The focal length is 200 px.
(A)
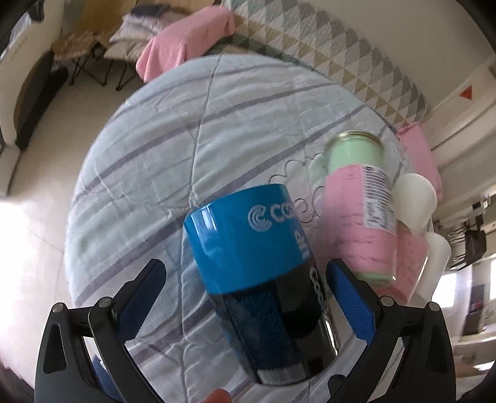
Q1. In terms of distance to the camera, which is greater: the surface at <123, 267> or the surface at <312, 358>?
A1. The surface at <123, 267>

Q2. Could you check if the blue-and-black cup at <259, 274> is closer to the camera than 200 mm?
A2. Yes

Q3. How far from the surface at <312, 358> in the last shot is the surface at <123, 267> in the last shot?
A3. 125 mm

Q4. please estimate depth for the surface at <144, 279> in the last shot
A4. 82 mm

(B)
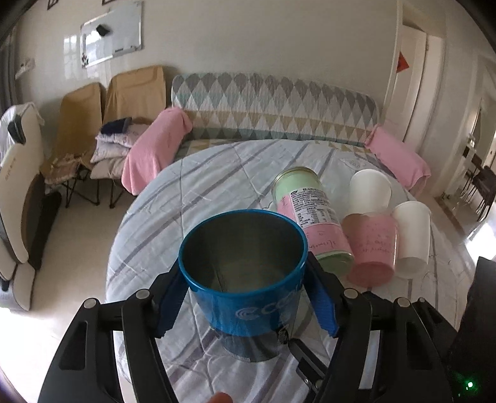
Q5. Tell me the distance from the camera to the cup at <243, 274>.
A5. 122 mm

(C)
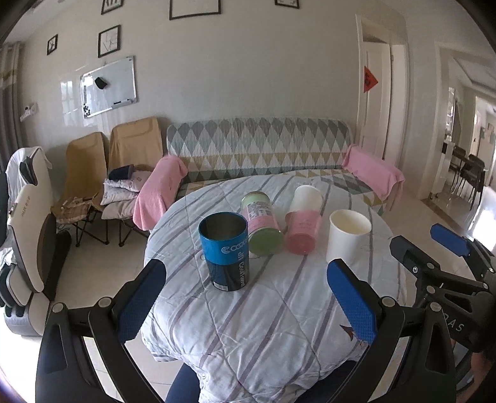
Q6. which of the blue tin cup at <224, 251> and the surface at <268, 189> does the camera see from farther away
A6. The surface at <268, 189>

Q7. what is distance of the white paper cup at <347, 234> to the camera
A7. 256 mm

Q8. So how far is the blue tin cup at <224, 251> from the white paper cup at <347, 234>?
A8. 176 mm

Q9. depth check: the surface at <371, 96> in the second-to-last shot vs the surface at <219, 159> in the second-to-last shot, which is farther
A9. The surface at <371, 96> in the second-to-last shot

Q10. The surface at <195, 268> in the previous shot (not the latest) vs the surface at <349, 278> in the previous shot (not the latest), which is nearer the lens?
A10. The surface at <195, 268> in the previous shot (not the latest)

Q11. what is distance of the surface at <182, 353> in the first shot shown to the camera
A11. 97 mm

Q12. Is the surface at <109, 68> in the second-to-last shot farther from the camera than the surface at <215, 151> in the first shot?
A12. Yes

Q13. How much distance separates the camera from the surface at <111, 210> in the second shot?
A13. 1184 mm

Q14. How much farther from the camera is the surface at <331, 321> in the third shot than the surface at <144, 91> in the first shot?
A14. 57 mm

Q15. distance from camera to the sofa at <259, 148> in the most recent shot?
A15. 1452 mm

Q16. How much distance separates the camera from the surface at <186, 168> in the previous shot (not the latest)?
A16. 323 mm

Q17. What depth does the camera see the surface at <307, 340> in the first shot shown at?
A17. 71 mm

